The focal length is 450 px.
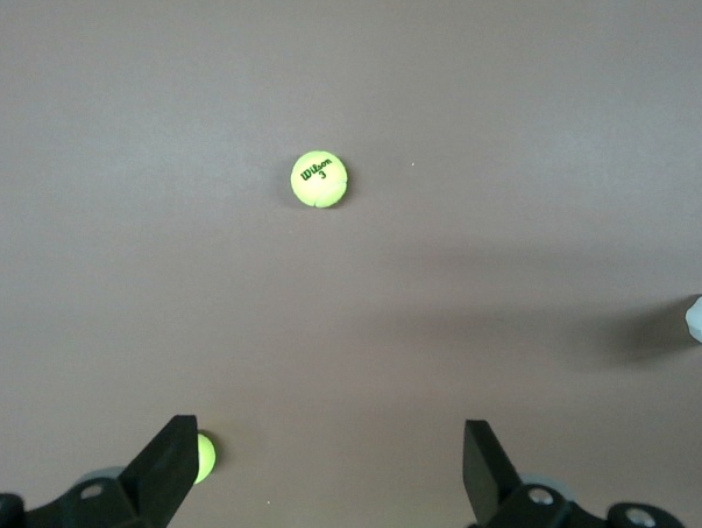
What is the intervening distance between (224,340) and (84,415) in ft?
0.764

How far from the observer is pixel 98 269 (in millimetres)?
611

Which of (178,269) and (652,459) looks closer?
(178,269)

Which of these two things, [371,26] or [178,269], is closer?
[371,26]

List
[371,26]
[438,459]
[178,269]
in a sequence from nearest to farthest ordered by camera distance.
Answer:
[371,26] → [178,269] → [438,459]

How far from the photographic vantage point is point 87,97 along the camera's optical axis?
0.580m

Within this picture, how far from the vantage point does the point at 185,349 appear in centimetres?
62.7

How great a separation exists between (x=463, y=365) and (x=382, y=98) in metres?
0.378

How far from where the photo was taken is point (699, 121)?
585 mm

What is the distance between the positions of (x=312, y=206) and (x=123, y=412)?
39.8cm

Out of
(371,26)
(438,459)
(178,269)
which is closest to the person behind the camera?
(371,26)

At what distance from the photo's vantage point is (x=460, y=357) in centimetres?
63.0

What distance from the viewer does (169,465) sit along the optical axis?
130 millimetres

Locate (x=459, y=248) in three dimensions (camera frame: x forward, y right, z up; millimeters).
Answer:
(608, 147, 20)

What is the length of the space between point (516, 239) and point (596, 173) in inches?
5.37

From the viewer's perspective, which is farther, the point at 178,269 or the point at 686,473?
the point at 686,473

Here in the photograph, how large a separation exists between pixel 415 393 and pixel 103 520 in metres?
0.569

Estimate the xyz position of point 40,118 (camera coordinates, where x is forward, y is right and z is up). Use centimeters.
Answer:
(58.3, -39.7, 18.6)

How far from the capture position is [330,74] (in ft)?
1.889

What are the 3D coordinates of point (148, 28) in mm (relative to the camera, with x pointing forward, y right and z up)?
(568, -252, 292)

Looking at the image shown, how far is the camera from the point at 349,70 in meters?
0.576

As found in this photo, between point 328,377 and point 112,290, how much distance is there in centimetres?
31.8

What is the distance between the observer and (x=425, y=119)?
584 millimetres
